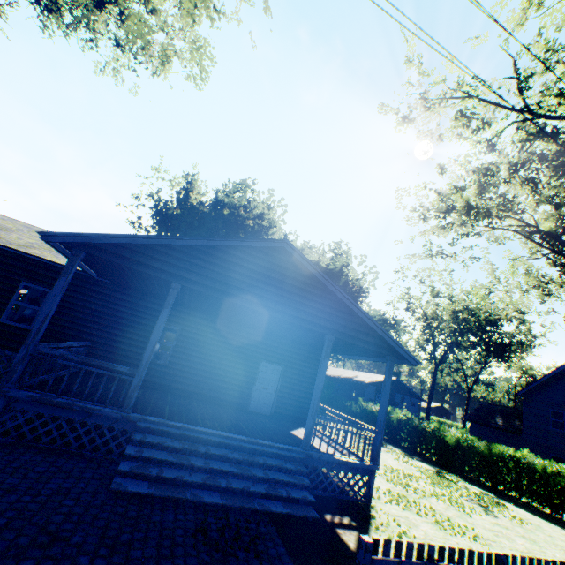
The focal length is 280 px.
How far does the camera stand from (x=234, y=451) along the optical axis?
7285 mm

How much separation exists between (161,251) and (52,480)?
533 cm

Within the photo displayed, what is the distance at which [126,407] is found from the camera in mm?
6902

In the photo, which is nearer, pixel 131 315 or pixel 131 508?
pixel 131 508

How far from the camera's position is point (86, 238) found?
683cm

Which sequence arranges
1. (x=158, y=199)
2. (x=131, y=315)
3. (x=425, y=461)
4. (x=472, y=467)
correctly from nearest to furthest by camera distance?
1. (x=131, y=315)
2. (x=472, y=467)
3. (x=425, y=461)
4. (x=158, y=199)

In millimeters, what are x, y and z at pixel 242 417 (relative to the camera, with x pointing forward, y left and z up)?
(10781, 1533, -5138)

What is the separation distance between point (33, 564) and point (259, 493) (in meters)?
4.19

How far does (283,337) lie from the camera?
1341 cm

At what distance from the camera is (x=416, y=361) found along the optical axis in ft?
30.9

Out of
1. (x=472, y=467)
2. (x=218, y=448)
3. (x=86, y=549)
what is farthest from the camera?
(x=472, y=467)

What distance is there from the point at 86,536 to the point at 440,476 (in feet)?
55.8

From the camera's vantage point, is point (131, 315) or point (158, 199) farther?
point (158, 199)

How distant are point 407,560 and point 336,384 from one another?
4840 centimetres

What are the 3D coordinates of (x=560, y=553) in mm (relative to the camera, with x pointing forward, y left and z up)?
(8945, -8792, -8596)

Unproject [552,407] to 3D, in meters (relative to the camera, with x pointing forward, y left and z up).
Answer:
(24.31, -23.21, -10.75)

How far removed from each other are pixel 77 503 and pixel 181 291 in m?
5.41

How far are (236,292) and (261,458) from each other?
14.7ft

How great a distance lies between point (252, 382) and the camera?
12922 millimetres

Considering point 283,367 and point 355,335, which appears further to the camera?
point 283,367

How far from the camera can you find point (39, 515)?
4324 mm

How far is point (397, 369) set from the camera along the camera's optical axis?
7119 centimetres

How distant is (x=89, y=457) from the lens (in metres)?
6.51
